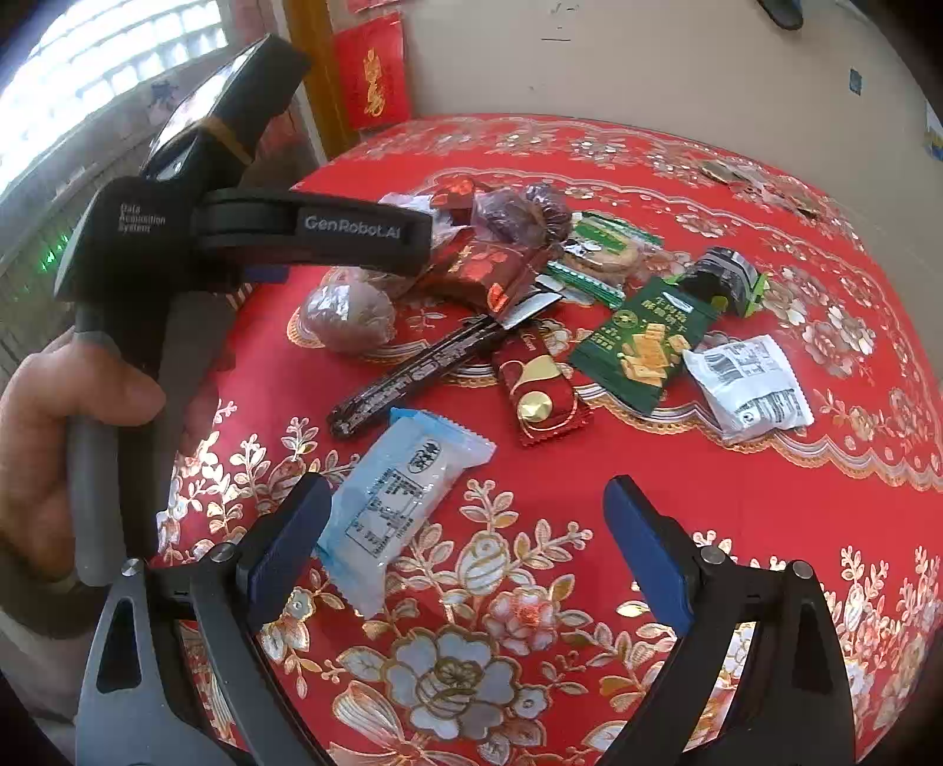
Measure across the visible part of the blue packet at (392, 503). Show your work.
Actual size ≈ 3.4 cm
Edges: (349, 473), (422, 525)
Apparent size = √((422 - 349)² + (525 - 473)²) = 90 px
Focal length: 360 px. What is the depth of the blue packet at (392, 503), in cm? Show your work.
Distance from the camera = focal length × actual size / apparent size = 360 × 3.4 / 90 = 13.6 cm
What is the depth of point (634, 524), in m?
0.088
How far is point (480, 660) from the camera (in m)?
0.106
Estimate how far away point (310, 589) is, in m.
0.126
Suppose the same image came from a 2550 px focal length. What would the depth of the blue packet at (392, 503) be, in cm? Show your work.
Distance from the camera = focal length × actual size / apparent size = 2550 × 3.4 / 90 = 96.3 cm
